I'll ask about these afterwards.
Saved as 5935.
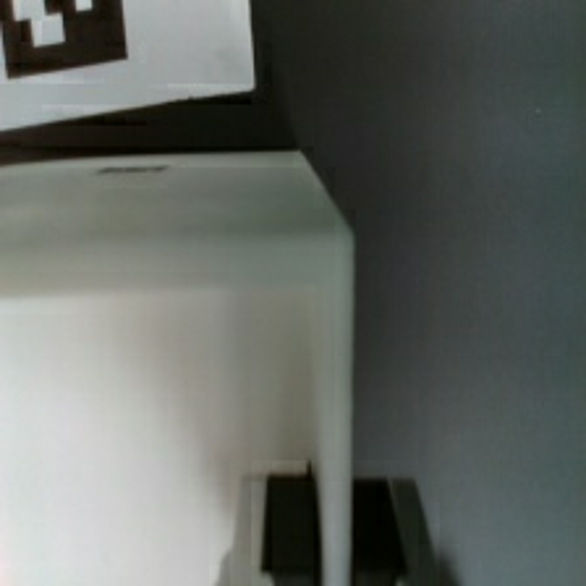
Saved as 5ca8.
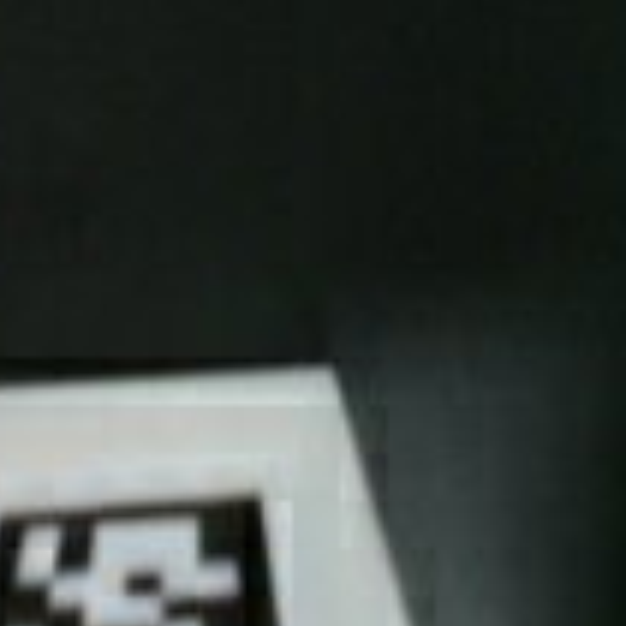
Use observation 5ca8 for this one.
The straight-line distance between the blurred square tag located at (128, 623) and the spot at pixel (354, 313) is 4 cm.
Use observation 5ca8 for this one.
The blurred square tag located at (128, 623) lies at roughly 6 cm from the camera.
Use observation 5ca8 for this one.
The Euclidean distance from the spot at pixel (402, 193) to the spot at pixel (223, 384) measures 2 cm.
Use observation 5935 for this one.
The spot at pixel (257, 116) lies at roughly 17 cm from the camera.
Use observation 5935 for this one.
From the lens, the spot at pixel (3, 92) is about 17 cm away.
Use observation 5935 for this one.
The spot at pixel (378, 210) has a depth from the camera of 18 cm.
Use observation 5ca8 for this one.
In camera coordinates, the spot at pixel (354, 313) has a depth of 9 cm.
